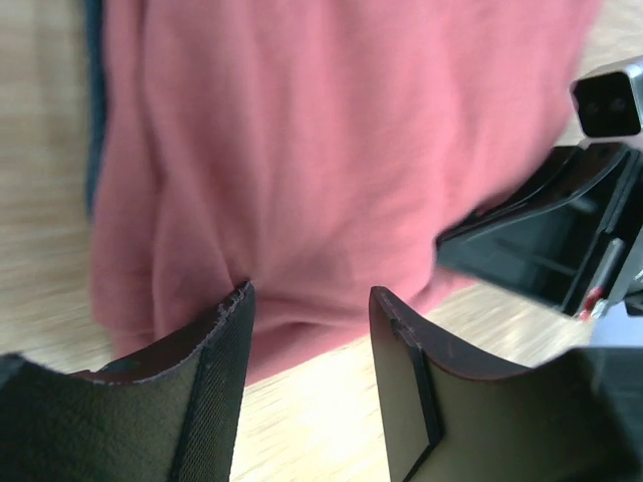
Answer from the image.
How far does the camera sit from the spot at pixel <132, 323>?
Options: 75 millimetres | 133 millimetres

133 millimetres

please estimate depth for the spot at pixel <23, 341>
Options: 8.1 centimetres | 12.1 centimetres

12.1 centimetres

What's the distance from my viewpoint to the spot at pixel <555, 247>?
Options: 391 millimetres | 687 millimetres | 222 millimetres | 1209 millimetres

222 millimetres

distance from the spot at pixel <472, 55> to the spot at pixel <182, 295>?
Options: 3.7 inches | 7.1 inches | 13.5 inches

7.1 inches

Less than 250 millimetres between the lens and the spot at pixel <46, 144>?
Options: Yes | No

Yes

